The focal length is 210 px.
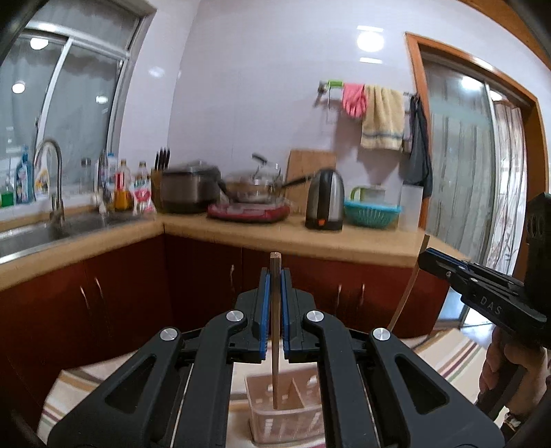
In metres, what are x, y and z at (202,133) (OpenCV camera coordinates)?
(-0.495, -0.605, 1.289)

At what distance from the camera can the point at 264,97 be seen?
1.14 m

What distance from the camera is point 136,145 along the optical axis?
3.603 feet

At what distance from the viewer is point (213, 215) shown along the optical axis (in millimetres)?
839

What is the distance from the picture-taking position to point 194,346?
0.06 meters

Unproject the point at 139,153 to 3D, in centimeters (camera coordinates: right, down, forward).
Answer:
(-90.1, -45.5, 114.5)

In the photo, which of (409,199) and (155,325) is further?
(409,199)

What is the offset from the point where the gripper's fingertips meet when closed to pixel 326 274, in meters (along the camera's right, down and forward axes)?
(0.152, 0.120, 0.486)

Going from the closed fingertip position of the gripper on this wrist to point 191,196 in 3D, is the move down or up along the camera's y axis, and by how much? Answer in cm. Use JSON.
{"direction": "up", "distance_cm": 15.1}

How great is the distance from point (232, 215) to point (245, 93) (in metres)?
0.87

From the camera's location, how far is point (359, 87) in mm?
892

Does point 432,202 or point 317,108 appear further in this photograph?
point 432,202

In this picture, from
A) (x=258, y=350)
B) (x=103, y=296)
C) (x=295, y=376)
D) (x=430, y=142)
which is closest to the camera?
(x=258, y=350)

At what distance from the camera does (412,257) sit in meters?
0.53

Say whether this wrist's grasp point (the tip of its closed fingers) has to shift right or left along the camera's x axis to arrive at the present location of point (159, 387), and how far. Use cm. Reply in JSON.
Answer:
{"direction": "left", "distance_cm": 3.2}

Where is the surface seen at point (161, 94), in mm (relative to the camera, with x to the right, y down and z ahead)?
(-845, -947, 1191)

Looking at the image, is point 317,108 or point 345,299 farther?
point 317,108

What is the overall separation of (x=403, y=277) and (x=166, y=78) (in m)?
1.86

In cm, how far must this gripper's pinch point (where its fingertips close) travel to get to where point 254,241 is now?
53.4

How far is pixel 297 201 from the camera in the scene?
111.3 centimetres

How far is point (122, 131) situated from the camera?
0.97 metres

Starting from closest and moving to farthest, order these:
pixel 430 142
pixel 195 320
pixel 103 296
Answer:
pixel 103 296, pixel 195 320, pixel 430 142

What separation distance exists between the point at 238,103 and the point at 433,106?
139.2 centimetres

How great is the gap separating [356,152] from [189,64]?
4.701 ft

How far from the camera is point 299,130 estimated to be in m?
1.12

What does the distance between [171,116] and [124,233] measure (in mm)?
1175

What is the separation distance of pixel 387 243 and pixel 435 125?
3.841 feet
